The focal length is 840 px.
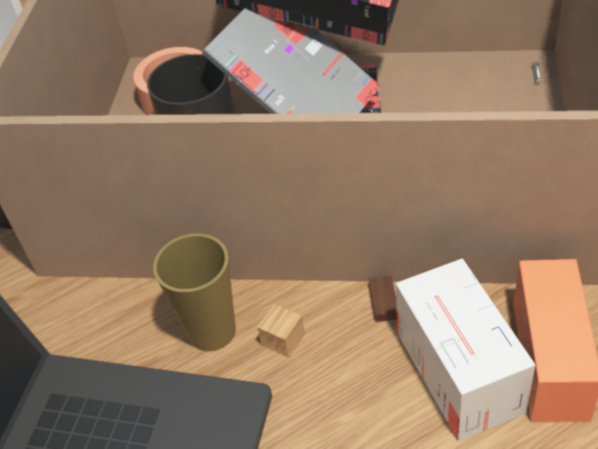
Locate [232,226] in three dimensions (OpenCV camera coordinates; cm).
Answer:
(-6.6, 0.2, 83.9)

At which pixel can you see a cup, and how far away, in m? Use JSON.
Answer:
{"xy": [205, 302], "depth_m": 0.774}

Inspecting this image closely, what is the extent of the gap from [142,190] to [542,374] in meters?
0.403

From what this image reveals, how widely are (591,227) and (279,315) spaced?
12.11 inches

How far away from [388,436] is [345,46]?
0.572m

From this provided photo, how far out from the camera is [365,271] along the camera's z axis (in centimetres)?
86.9

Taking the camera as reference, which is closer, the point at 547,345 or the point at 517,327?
the point at 547,345

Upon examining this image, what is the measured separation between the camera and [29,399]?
2.668 ft

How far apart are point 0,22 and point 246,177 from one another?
462mm

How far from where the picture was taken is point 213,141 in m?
0.755

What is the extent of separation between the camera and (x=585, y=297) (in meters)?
0.839

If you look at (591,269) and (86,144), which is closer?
(86,144)

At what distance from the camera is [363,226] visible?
32.24 inches

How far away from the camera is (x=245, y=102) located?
109.7cm

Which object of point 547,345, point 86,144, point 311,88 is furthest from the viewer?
point 311,88

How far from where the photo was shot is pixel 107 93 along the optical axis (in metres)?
1.104

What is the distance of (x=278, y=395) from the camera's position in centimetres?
80.1

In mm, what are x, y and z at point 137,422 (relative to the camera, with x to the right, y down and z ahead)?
(-149, 183, 784)

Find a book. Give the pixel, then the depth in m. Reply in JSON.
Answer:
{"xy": [289, 67], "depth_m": 0.975}

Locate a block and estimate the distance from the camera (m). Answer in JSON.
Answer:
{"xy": [383, 298], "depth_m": 0.848}
